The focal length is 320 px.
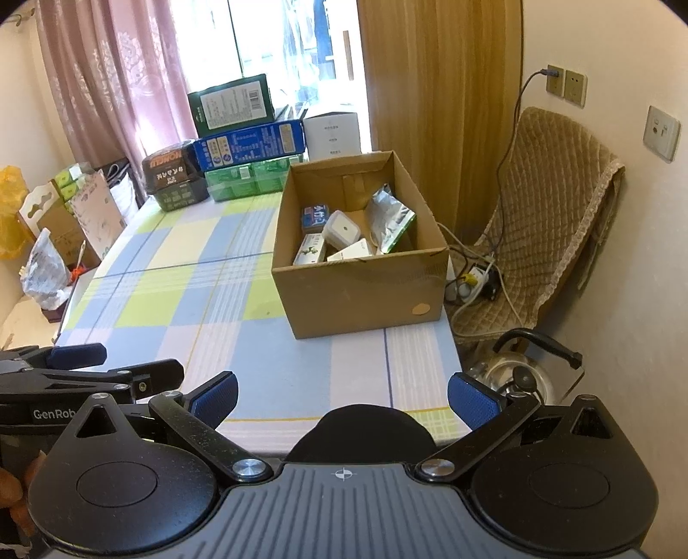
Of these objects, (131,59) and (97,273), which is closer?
(97,273)

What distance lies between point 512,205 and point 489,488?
1013 mm

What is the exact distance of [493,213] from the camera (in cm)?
99.6

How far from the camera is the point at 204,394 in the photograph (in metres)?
0.097

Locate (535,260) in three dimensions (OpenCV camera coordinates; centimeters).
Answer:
(53.3, -10.2, 77.1)

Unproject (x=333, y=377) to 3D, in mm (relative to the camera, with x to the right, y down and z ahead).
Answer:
(-12, 103, 406)

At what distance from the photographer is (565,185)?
23.80 inches

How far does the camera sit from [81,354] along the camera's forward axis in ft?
0.610

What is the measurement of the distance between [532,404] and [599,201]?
0.682 m

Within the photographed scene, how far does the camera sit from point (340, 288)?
39.1cm

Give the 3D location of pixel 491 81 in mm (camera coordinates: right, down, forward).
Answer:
(451, -655, 736)

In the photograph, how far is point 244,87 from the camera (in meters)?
0.590

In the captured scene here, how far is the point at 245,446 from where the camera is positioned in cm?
35.1

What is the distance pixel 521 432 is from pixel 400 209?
1.550 ft

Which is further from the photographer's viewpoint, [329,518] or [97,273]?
[97,273]

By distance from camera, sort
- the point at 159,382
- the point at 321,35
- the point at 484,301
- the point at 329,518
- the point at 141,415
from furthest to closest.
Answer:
the point at 321,35 → the point at 484,301 → the point at 159,382 → the point at 141,415 → the point at 329,518

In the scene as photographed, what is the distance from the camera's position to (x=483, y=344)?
82.1 cm

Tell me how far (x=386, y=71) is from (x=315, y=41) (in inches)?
60.36

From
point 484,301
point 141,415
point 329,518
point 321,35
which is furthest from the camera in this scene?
point 321,35

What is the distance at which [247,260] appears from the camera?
609mm

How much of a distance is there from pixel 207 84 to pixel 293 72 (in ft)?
2.094

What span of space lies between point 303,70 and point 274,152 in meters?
1.621

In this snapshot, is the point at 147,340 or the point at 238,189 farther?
the point at 238,189
